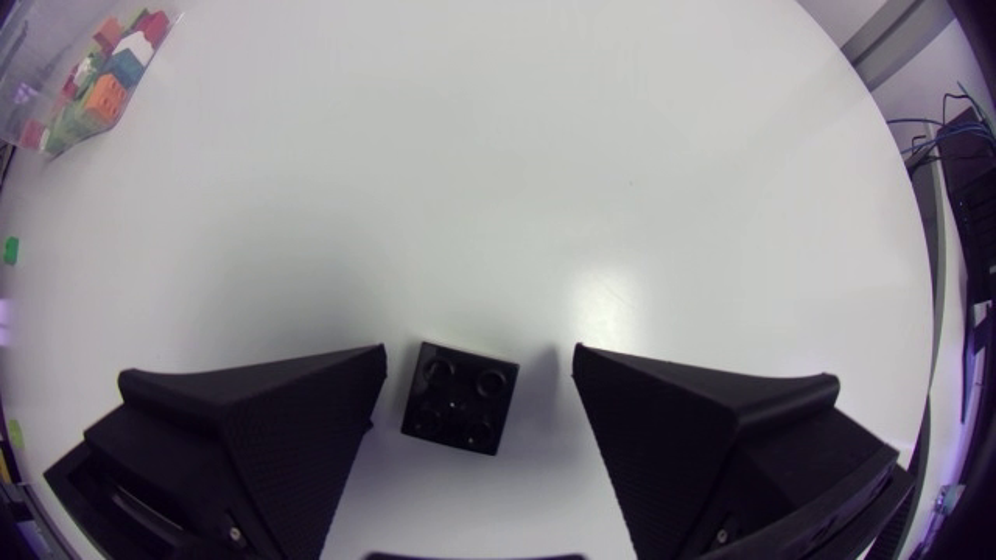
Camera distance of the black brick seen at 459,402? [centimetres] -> Approximately 10.5 cm.
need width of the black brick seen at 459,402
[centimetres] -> Probably around 3.2 cm.
